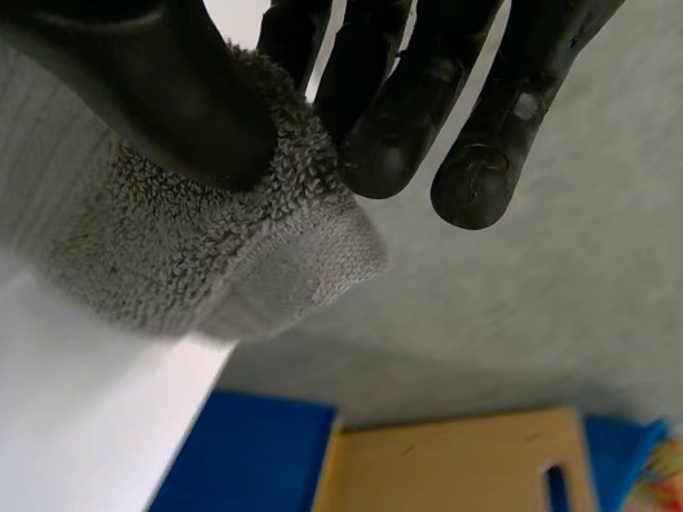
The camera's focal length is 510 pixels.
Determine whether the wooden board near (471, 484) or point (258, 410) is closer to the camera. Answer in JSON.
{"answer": "wooden board near (471, 484)"}

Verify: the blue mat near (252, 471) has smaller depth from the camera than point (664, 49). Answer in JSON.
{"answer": false}

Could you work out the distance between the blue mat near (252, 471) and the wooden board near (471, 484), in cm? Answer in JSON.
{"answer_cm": 37.5}

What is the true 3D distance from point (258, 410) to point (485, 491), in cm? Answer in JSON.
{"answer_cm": 43.3}

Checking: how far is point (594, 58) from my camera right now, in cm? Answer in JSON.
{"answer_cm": 56.2}

